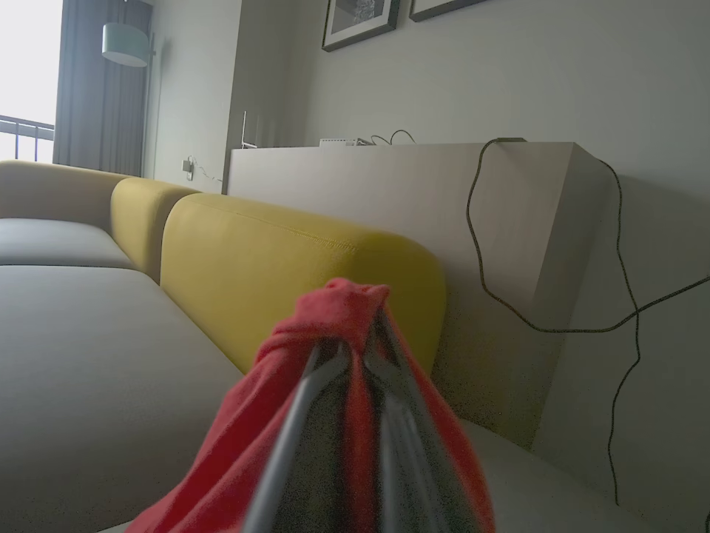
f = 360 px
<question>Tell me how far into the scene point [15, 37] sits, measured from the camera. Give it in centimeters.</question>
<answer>236.3 centimeters or so.</answer>
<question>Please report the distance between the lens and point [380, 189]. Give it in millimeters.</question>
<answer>Roughly 954 millimeters from the viewpoint.</answer>
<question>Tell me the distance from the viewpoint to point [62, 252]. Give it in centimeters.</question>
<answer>Depth: 131.9 centimeters.</answer>
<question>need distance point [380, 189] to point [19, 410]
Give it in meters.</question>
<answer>0.823 meters or so.</answer>
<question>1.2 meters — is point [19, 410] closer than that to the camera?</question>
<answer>Yes</answer>
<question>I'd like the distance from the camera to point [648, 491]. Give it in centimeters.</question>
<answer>I'd estimate 68.3 centimeters.</answer>
